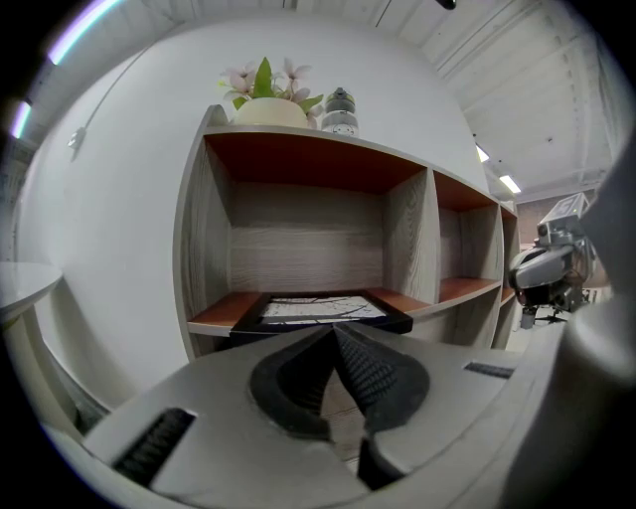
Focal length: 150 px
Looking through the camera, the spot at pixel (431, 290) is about 186 millimeters away.
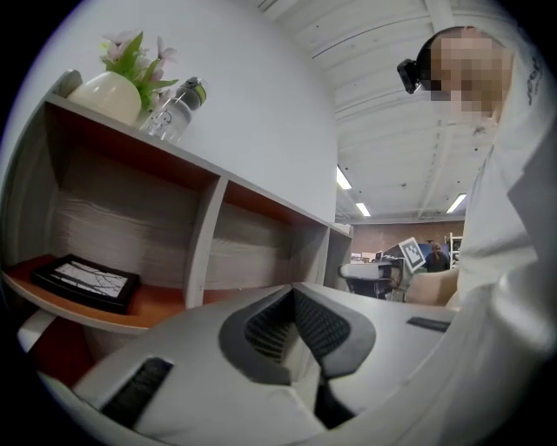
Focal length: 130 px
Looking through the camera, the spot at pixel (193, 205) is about 238 millimeters away.
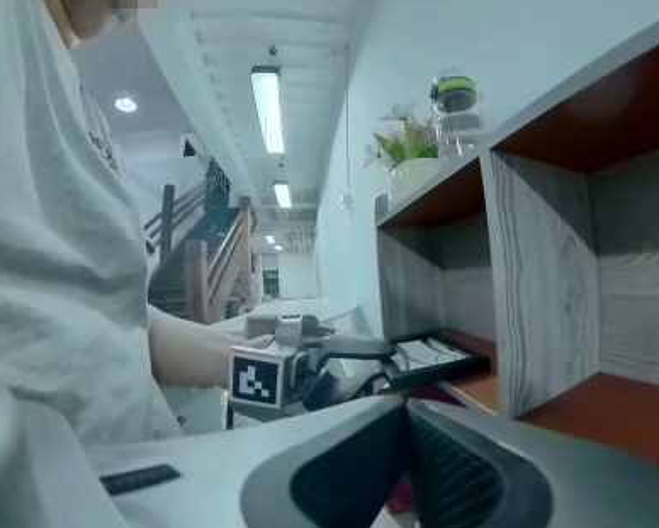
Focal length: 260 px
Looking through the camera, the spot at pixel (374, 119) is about 915 millimeters away.
